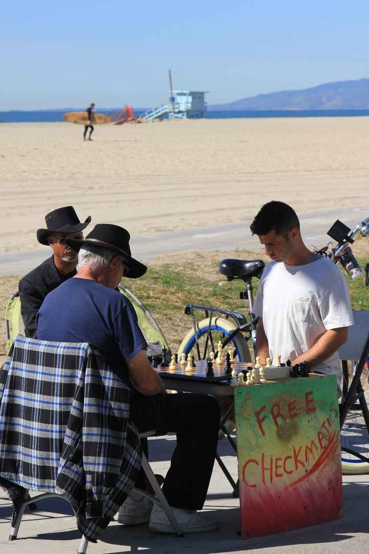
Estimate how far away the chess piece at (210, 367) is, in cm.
826.7
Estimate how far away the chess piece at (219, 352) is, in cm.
897.7
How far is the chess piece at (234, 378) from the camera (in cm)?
794.5
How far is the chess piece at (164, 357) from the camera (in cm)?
945.3
